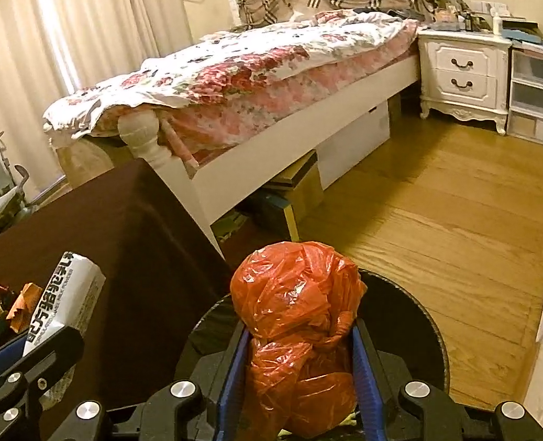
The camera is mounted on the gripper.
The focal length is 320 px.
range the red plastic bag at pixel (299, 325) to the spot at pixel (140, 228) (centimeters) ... 27.1
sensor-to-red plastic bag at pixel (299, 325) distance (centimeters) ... 10.0
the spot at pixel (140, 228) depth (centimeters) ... 32.5
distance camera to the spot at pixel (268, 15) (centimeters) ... 238.3
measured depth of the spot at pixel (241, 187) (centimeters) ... 95.2
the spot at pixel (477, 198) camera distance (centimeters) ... 107.6
